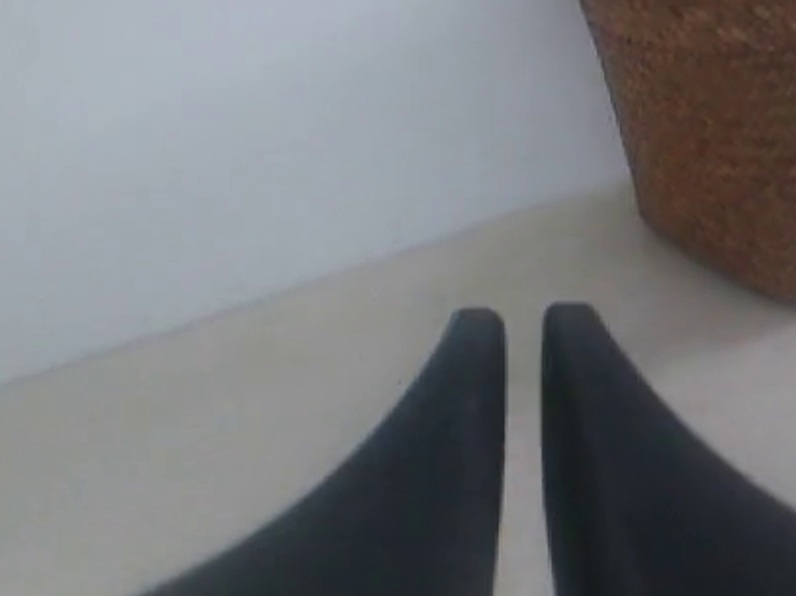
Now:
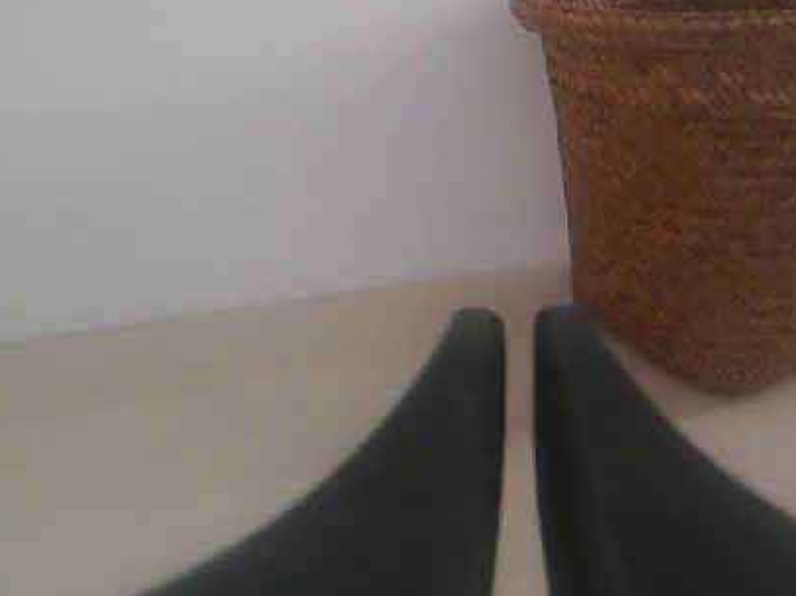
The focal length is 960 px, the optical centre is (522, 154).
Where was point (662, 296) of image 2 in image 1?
[727, 222]
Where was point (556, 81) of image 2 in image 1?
[593, 23]
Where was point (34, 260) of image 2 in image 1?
[125, 262]
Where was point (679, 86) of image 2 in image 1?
[717, 27]
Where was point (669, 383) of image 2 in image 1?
[745, 300]
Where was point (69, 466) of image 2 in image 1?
[201, 458]
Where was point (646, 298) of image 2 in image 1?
[711, 224]
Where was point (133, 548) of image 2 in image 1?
hidden
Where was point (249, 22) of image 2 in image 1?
[276, 5]
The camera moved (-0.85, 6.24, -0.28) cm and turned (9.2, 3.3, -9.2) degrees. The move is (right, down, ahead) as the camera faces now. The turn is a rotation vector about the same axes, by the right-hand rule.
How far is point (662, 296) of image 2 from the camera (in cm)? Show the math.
Same point in image 1: (727, 222)
Lens distortion: small
Without the rotation = (727, 222) rotated by (-9.2, -3.3, 9.2) degrees = (649, 406)
Shift in y = 406 - 296 = 110 px
Pixels from centre = 406 - 154 = 252 px
Depth = (focal length · move down - pixels from centre · move ahead) / shift = (960 · 6.24 - 252 · (-0.28)) / 110 = (5990.4 - (-70.56)) / 110 = 6060.96 / 110 = 55.1 cm
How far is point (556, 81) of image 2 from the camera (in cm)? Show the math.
Same point in image 1: (593, 23)
Lens distortion: small
Without the rotation = (593, 23) rotated by (-9.2, -3.3, 9.2) degrees = (545, 186)
Shift in y = 186 - 81 = 105 px
Pixels from centre = 186 - 154 = 32 px
Depth = (focal length · move down - pixels from centre · move ahead) / shift = (960 · 6.24 - 32 · (-0.28)) / 105 = (5990.4 - (-8.96)) / 105 = 5999.36 / 105 = 57.1 cm
